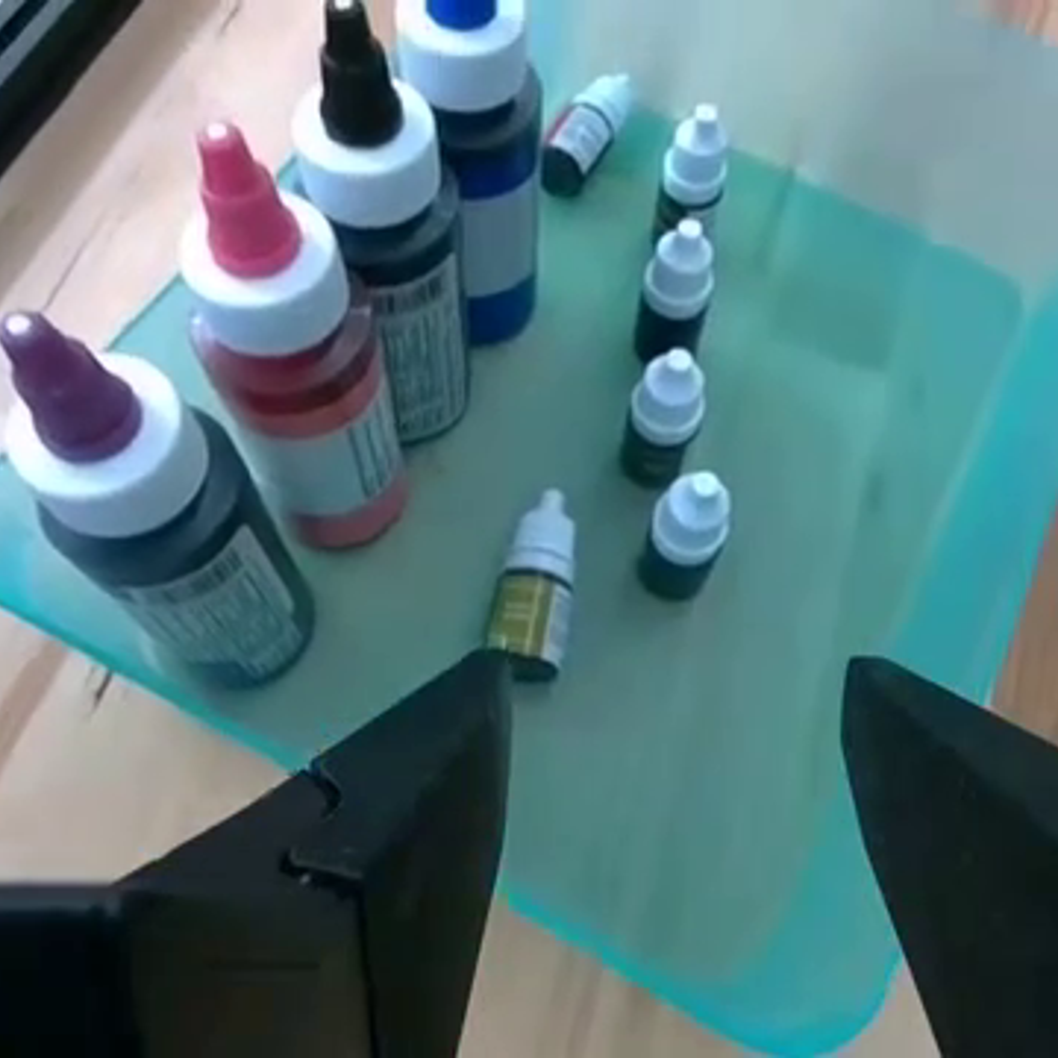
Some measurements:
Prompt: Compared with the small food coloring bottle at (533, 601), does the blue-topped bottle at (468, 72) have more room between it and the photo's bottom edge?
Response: yes

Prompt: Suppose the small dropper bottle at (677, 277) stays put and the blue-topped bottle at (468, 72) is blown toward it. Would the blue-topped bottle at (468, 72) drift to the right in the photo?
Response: yes

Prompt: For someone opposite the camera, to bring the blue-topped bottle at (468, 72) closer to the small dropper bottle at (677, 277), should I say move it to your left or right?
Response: left

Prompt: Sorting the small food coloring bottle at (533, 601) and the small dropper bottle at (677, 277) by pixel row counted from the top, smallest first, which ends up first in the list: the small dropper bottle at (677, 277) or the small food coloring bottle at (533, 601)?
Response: the small dropper bottle

